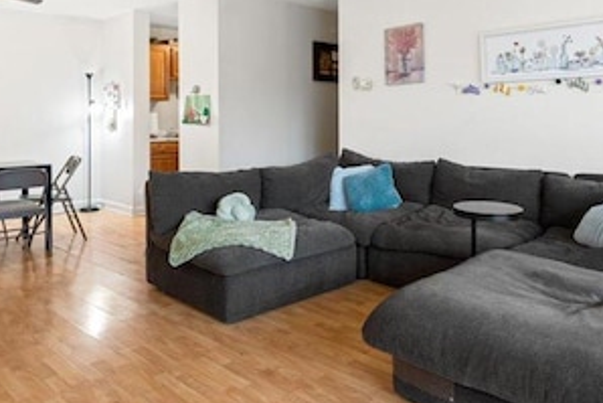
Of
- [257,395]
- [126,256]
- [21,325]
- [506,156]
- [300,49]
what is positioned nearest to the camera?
[257,395]

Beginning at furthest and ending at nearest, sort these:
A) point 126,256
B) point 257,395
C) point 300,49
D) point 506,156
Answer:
1. point 300,49
2. point 126,256
3. point 506,156
4. point 257,395

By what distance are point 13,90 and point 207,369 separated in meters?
5.49

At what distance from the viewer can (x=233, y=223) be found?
347cm

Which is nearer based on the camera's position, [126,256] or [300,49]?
[126,256]

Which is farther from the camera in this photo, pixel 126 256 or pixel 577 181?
pixel 126 256

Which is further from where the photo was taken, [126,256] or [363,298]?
[126,256]

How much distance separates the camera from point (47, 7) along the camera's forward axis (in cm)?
624

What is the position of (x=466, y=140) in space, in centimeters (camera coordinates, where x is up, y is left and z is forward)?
(54, -145, 425)

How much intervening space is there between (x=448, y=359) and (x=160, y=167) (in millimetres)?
6105

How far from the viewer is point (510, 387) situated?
5.66ft

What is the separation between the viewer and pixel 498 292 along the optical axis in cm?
210

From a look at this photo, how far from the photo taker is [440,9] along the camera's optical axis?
13.9 feet

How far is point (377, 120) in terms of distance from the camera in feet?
16.2

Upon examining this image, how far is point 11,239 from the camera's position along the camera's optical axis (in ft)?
18.2

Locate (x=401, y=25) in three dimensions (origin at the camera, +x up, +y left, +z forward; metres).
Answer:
(1.69, -0.97, 4.56)

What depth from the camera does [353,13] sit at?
499cm

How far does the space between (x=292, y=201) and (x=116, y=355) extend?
189cm

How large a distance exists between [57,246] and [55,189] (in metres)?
1.03

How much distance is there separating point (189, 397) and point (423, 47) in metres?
3.40

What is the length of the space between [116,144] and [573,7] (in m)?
5.79

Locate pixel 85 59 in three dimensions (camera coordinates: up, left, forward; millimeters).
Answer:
(1983, 2882, 7070)

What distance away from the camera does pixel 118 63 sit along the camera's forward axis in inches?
271
